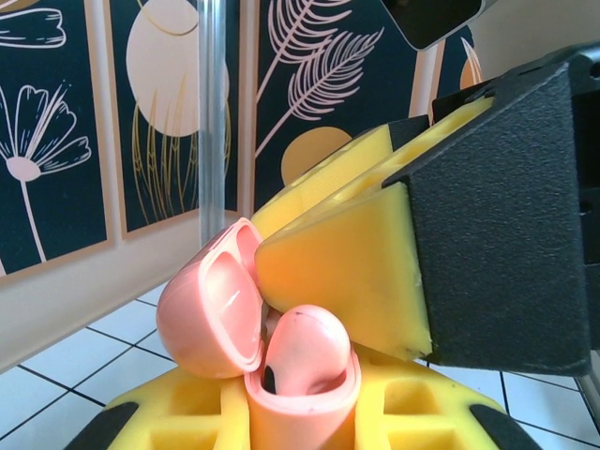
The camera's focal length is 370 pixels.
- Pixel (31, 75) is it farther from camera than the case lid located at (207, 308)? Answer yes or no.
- Yes.
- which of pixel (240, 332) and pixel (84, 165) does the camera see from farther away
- Pixel (84, 165) is more distant.
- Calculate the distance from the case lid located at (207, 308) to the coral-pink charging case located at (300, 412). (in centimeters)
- The distance is about 2.2 centimeters.
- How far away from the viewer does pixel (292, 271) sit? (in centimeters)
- 7.9 centimeters from the camera.
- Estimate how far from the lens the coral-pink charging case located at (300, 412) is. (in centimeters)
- I'd estimate 5.9 centimeters.
